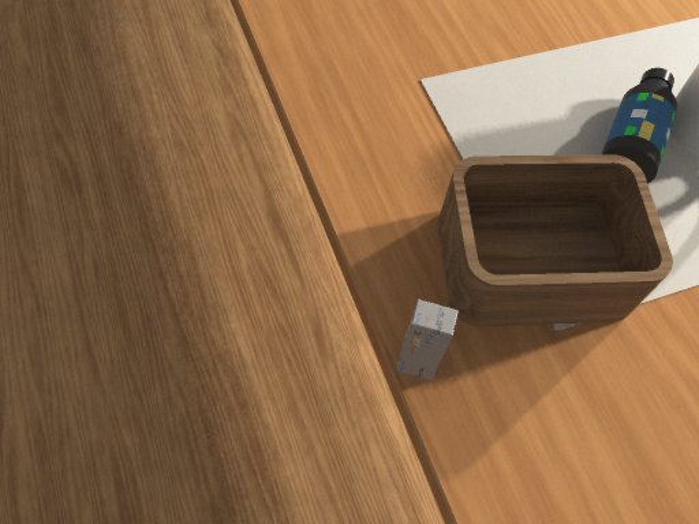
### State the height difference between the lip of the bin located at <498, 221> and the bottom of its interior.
6 centimeters

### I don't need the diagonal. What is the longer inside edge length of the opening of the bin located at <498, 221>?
14 centimeters

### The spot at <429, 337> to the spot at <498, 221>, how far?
17 centimeters

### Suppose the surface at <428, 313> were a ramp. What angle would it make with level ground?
0 degrees

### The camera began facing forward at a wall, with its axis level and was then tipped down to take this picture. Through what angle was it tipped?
60 degrees

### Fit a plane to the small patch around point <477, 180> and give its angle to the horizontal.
90 degrees

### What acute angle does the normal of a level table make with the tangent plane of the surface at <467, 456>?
90 degrees

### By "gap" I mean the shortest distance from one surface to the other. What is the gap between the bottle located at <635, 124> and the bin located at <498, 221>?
3 centimeters

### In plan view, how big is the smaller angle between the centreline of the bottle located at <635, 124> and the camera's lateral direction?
64 degrees

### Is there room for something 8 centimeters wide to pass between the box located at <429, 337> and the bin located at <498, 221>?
No

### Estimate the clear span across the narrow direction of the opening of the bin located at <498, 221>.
10 centimeters

